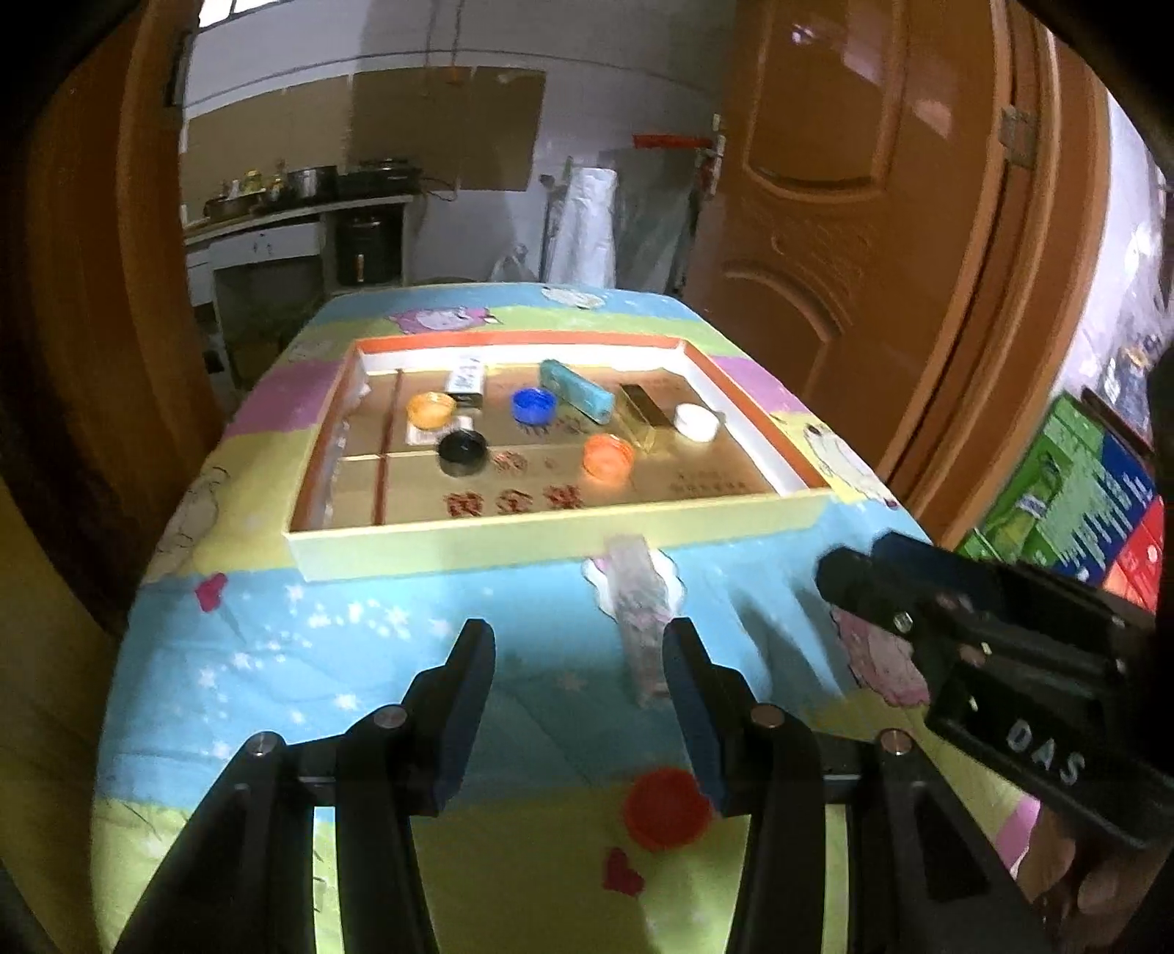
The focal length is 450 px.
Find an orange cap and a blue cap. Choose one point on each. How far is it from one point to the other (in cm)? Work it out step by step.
Orange cap: at (607, 455), depth ≈ 27.4 cm
Blue cap: at (533, 406), depth ≈ 29.3 cm
Difference across the image ≈ 5.9 cm
Depth difference = 29.3 − 27.4 = 1.9 cm
Straight-line distance = √(difference across the image² + depth difference²) = √(5.9² + 1.9²) = 6.2 cm
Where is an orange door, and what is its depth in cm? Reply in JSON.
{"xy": [881, 221], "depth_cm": 47.1}
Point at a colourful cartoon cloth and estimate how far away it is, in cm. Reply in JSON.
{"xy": [367, 661], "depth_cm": 16.5}
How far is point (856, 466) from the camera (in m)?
0.344
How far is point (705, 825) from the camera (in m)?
0.125
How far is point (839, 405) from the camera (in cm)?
65.8
